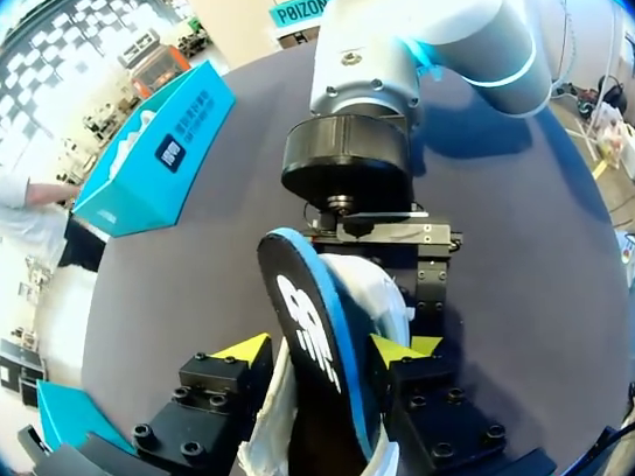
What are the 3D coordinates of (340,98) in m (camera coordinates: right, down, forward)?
(0.017, -0.104, 0.162)

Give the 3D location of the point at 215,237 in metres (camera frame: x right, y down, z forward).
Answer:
(-0.140, -0.001, 0.318)

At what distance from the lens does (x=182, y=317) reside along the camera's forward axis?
0.908ft

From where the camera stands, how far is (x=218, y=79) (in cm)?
45.6

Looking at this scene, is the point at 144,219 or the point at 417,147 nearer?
the point at 417,147

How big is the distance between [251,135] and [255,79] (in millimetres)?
295

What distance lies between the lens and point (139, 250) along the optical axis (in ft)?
1.265

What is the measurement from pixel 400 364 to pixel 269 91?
57.3 centimetres

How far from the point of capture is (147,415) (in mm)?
223

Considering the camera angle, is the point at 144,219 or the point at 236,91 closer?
the point at 144,219

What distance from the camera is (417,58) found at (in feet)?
0.567

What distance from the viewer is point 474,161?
23.7 centimetres

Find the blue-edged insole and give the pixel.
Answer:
(304, 306)

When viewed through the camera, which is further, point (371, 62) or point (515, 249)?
point (515, 249)

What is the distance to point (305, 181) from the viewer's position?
0.119 m

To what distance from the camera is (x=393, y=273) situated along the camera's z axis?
217mm

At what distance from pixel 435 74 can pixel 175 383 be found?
484 mm

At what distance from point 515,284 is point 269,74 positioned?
0.685m
